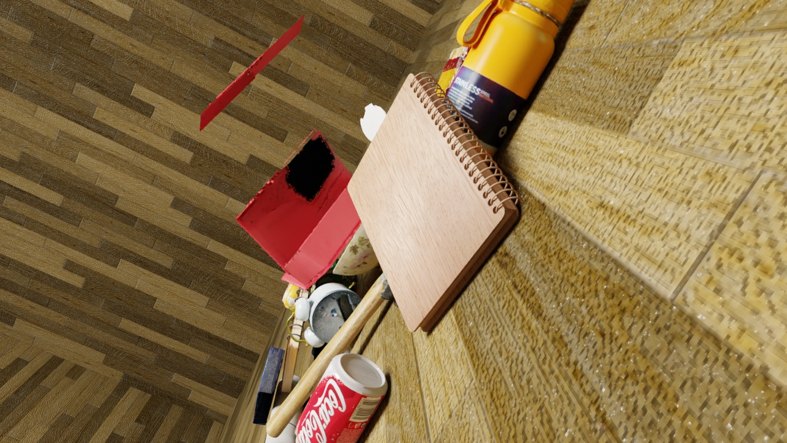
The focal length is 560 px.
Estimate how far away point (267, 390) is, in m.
0.950
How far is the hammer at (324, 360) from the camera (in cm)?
75.0
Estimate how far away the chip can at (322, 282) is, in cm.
103.7
